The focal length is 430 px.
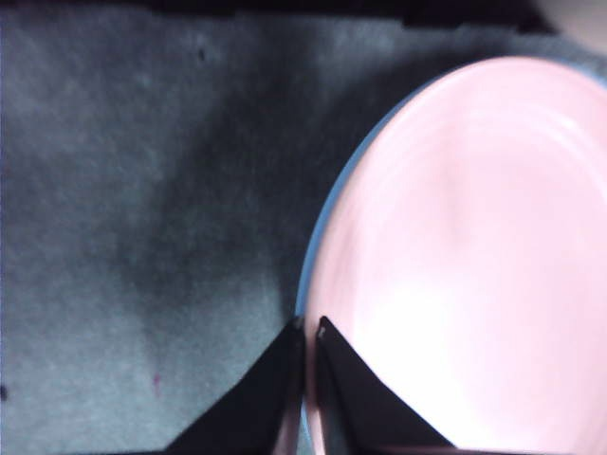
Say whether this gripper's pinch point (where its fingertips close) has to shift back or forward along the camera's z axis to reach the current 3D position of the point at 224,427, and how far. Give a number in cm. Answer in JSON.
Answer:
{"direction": "back", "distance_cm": 5.0}

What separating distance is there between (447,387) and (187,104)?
152 millimetres

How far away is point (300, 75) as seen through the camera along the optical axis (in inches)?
6.34

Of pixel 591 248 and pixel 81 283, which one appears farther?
pixel 591 248

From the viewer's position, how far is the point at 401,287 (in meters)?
0.17

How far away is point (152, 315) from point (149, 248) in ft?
0.07

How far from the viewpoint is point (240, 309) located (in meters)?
0.15

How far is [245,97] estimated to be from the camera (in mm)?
154

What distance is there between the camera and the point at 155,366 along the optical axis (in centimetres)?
14.4

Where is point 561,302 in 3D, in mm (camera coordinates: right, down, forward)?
(121, 36, 208)

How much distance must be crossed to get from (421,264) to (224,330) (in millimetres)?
84

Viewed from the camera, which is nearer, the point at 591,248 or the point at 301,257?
the point at 301,257

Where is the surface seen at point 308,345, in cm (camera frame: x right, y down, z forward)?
(-0.1, 3.1, 11.5)

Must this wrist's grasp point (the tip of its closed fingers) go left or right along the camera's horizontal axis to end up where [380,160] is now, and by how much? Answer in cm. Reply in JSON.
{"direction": "right", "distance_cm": 2.5}

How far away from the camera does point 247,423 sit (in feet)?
0.24

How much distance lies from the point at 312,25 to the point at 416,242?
0.310 feet

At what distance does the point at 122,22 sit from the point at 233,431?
0.427 ft

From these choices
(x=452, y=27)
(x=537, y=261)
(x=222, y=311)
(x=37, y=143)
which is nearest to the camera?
(x=37, y=143)

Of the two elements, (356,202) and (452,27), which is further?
(452,27)

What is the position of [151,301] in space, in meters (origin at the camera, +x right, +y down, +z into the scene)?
(-0.053, 0.025, 0.143)

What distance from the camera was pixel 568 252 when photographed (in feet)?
0.69

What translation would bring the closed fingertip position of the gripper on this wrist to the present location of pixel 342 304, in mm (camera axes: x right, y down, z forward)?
(11, -1, 37)

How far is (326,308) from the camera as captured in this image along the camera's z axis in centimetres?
14.9

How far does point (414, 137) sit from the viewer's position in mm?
167

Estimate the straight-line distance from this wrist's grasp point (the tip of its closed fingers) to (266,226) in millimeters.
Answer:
49

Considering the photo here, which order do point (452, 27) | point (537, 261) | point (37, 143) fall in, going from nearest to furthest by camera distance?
point (37, 143)
point (452, 27)
point (537, 261)

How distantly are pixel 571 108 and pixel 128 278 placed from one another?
0.642 feet
